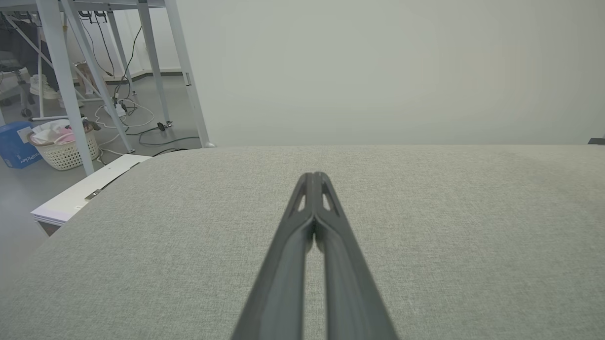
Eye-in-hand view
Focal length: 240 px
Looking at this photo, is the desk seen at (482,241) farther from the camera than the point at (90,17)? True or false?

false

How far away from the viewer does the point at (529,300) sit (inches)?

7.9 inches

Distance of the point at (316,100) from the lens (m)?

0.649 meters

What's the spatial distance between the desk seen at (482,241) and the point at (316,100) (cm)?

50.2 centimeters

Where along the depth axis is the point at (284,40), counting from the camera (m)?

0.571 meters

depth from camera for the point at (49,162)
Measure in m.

1.092 meters

